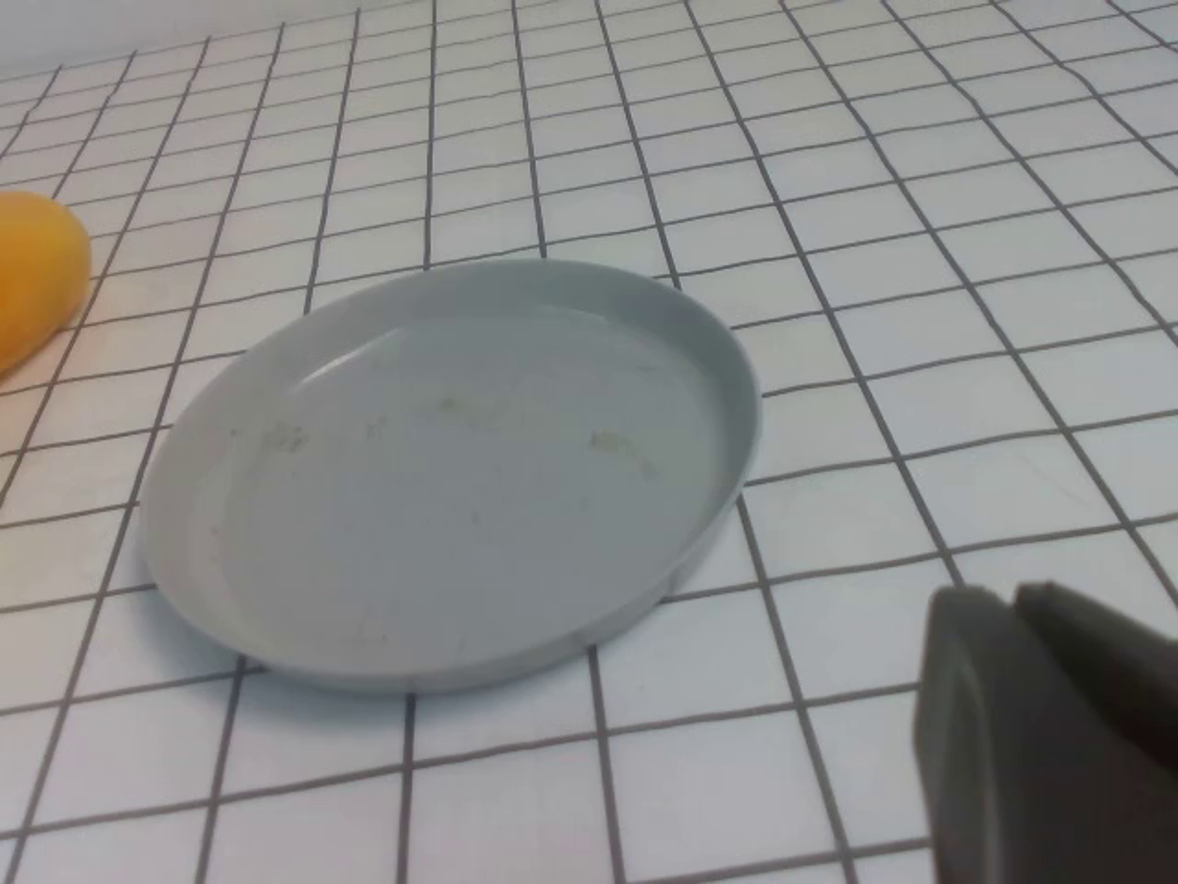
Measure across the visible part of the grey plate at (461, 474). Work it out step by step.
True span ≈ 19.3 cm
Edges: (146, 555), (759, 402)
Span in the image = sqrt((759 - 146)^2 + (555 - 402)^2) = 632 px
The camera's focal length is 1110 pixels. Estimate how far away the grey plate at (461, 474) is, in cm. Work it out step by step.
Distance from the camera = focal length * true span / span in the image = 1110 * 19.3 / 632 = 33.9 cm
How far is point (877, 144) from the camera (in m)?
0.503
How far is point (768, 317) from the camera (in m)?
0.414
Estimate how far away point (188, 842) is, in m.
0.283
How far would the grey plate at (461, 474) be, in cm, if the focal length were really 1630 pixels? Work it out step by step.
Distance from the camera = focal length * true span / span in the image = 1630 * 19.3 / 632 = 49.8 cm
